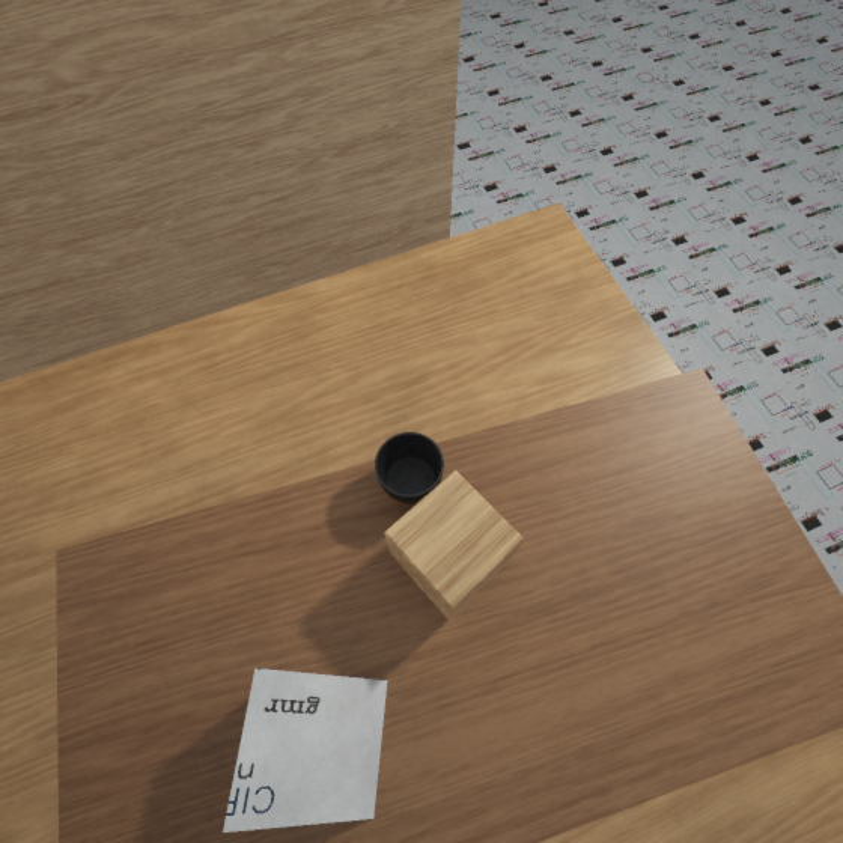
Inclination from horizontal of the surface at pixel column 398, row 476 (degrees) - 0°
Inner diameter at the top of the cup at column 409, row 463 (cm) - 4.2 cm
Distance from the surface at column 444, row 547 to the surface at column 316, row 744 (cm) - 12.4 cm
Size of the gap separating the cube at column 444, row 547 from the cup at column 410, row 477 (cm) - 0.6 cm
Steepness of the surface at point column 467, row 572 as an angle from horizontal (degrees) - 0°
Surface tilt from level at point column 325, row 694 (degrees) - 43°
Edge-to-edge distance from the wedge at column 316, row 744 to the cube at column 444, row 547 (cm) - 5.1 cm
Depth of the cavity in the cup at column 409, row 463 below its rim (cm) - 2.9 cm
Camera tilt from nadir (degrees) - 26°
